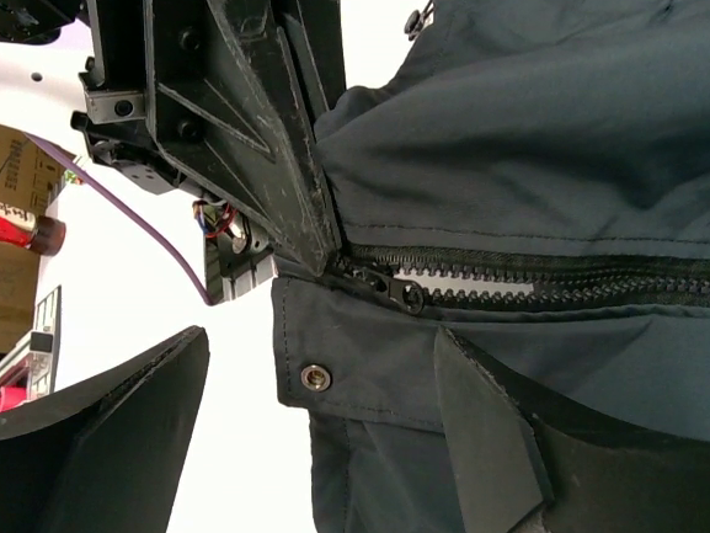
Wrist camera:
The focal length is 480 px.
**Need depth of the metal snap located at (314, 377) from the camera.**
Depth: 16.9 centimeters.

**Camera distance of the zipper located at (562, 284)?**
Depth: 15.0 centimeters.

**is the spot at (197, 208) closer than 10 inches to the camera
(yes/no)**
No

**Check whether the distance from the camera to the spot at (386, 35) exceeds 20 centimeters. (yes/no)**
Yes

